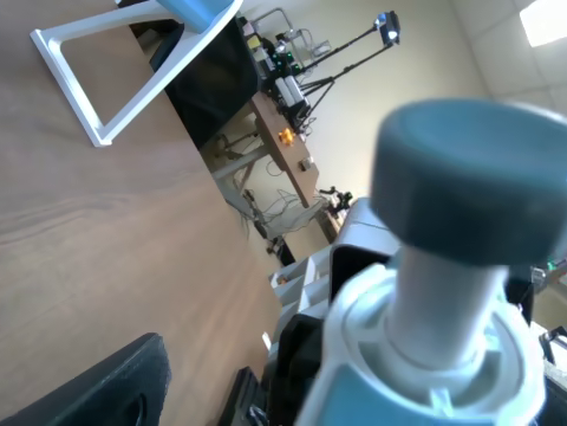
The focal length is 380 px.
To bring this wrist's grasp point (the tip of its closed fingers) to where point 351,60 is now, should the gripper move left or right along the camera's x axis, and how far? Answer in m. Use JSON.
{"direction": "right", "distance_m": 0.653}

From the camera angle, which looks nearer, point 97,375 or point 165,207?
point 97,375

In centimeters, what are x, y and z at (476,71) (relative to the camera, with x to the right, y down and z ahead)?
(199.0, -145.4, 379.3)

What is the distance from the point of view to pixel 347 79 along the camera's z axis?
3766 mm

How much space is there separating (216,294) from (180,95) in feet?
1.959

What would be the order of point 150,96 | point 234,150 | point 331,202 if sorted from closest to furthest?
point 150,96 → point 234,150 → point 331,202

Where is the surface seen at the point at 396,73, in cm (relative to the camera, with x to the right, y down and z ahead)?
(113.7, -139.3, 376.9)

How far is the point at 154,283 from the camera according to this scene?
1.797ft

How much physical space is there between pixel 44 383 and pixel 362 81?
386.0 cm

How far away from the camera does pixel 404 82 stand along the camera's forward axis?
149.07 inches

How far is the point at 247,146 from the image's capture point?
3.247 metres

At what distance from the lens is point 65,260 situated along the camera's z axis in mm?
422

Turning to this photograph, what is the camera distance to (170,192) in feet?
2.355

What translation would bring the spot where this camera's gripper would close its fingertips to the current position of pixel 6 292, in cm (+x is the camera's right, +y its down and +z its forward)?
(-24.6, 3.3, 25.1)

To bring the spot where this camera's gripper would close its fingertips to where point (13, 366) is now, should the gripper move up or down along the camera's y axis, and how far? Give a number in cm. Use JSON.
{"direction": "down", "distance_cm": 8.8}

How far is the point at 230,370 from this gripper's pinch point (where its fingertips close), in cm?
58.3

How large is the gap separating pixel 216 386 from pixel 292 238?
319.4cm

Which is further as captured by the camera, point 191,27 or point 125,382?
point 191,27

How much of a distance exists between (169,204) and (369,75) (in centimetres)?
351.7

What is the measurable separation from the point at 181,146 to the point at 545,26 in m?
3.080

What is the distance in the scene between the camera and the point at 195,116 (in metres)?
1.068

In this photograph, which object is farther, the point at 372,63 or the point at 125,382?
the point at 372,63

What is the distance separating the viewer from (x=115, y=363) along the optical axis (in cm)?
8.3

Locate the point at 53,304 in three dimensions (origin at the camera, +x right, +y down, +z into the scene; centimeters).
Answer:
(-22.1, 8.8, 38.4)

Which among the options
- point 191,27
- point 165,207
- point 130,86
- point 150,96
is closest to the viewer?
point 191,27

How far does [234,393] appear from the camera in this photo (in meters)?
0.557

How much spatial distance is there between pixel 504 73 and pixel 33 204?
4120mm
